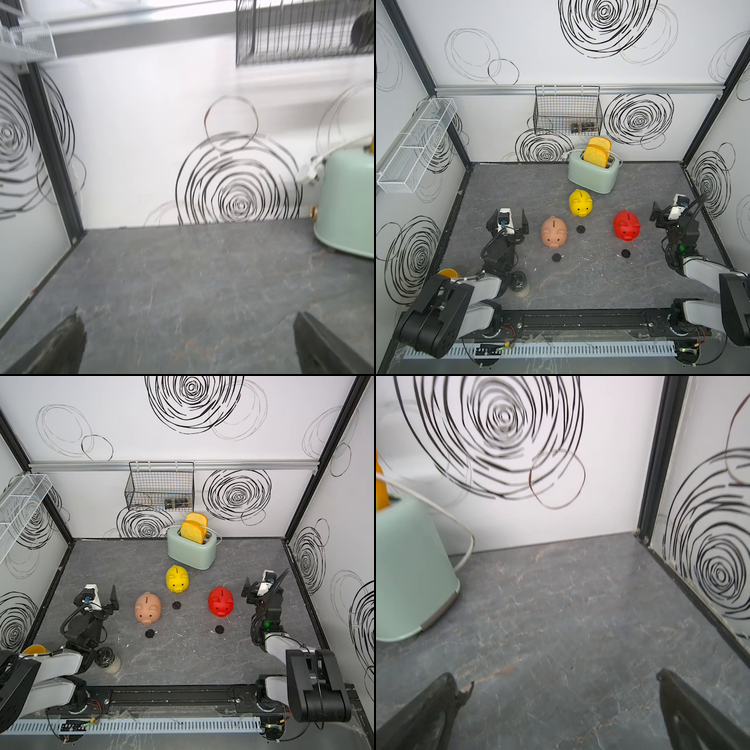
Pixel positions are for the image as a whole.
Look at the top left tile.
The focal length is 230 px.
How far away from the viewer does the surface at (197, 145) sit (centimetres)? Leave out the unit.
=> 54.8
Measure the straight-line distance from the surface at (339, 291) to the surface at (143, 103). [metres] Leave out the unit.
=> 0.498
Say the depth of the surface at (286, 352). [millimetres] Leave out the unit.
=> 259
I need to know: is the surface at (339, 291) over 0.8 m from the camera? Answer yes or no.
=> no
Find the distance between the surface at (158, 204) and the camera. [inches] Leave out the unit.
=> 23.4
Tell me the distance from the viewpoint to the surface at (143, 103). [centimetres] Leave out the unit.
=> 52.2
